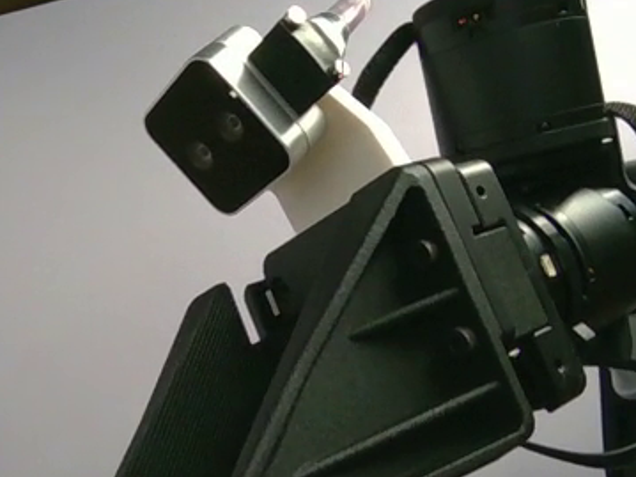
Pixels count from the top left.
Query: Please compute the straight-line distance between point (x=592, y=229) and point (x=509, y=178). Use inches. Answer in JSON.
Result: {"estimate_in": 1.2}
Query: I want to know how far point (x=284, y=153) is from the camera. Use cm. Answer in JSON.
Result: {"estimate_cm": 21.5}
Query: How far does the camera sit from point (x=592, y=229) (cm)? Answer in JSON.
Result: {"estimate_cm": 24.8}
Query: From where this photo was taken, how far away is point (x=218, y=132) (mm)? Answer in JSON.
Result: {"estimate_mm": 220}
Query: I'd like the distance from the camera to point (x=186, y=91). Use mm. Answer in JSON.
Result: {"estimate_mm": 216}
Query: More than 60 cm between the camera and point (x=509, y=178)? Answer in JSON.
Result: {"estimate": false}
